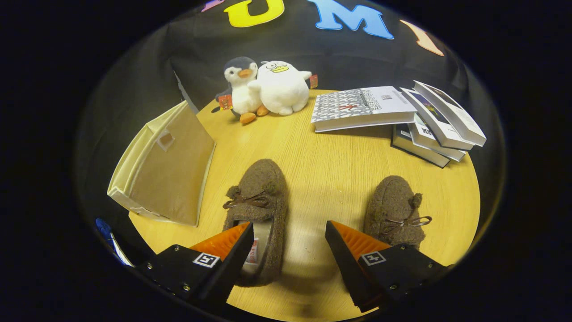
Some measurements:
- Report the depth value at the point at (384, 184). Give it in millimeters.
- 181mm.
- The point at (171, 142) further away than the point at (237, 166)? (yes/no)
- No.
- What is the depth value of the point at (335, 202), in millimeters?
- 238mm.
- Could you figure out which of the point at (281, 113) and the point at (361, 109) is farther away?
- The point at (281, 113).
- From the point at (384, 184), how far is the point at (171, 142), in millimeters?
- 369mm.
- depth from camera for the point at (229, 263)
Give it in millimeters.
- 69mm.
